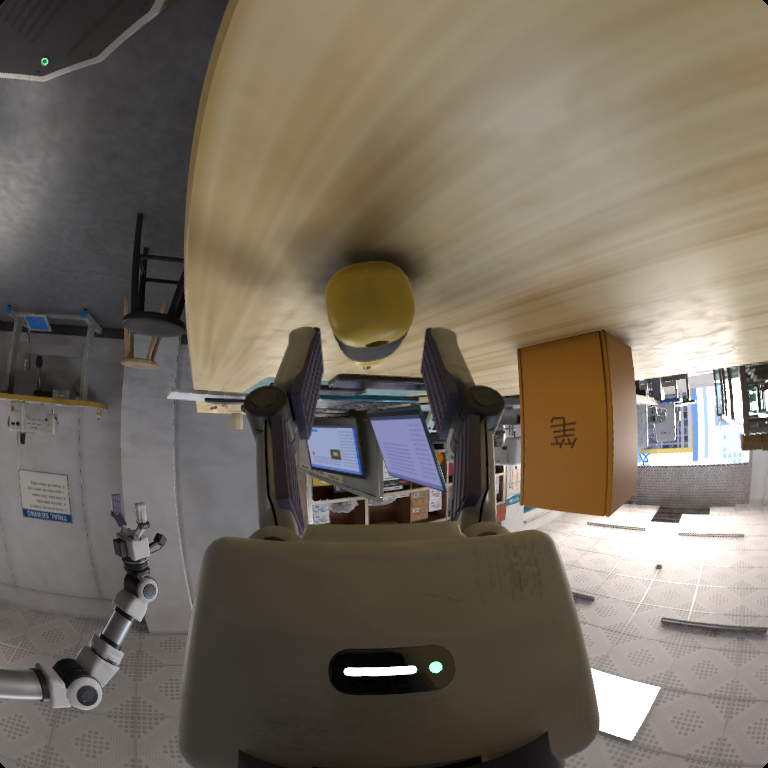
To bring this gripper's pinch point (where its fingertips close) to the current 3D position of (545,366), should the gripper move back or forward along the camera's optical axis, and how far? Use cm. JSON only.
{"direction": "forward", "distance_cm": 9.3}

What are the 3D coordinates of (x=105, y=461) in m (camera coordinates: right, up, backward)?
(-2.522, -0.702, -2.127)

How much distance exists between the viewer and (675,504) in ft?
15.98

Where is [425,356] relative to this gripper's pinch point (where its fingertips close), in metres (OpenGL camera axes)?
(0.023, 0.005, -0.005)

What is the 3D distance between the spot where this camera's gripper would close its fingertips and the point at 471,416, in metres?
0.05

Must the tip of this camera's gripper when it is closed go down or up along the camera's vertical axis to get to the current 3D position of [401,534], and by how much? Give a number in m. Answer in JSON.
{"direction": "down", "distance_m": 0.037}

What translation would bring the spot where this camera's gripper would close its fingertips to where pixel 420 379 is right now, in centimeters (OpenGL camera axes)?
(5.1, -0.1, -27.5)

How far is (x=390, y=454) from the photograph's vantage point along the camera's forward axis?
2.955 ft

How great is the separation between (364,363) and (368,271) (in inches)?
3.59

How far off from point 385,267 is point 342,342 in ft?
0.10

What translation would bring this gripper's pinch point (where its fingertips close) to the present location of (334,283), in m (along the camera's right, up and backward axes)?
(-0.013, 0.028, 0.028)

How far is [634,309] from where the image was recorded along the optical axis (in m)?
0.15

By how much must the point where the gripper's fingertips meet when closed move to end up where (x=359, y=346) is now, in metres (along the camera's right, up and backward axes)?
(-0.004, 0.007, 0.018)

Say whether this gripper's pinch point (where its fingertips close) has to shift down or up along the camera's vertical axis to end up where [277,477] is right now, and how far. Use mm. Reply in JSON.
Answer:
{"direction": "down", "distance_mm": 31}

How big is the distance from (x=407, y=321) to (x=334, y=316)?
0.082ft

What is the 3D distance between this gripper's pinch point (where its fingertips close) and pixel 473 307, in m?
0.07

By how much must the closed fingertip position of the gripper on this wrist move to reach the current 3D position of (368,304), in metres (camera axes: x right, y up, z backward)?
(-0.001, 0.019, 0.031)

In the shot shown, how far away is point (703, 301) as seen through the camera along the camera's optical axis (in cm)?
11.8

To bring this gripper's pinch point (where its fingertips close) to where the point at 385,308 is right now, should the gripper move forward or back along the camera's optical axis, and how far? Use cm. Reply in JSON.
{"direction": "back", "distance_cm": 3.1}

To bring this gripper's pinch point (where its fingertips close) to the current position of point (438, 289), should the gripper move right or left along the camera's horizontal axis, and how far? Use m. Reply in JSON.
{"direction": "right", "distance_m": 0.029}
